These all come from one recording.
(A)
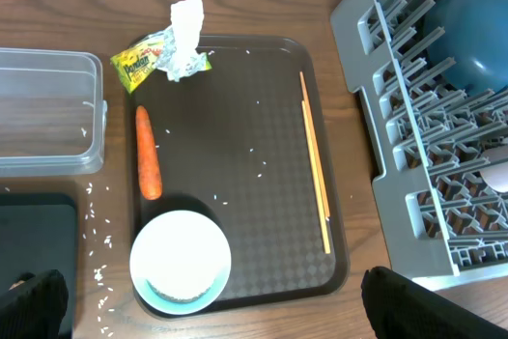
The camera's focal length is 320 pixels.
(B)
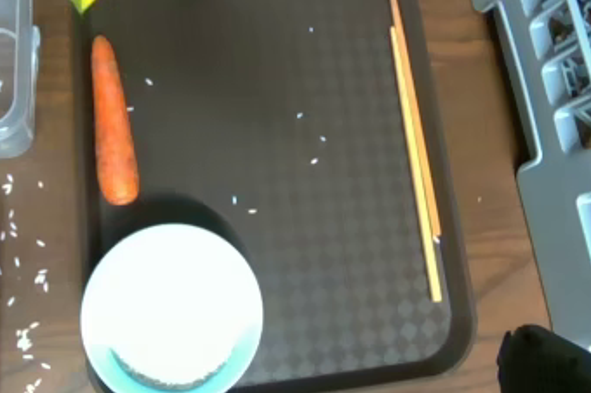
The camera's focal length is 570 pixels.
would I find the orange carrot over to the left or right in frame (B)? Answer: Left
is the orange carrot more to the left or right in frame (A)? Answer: Left
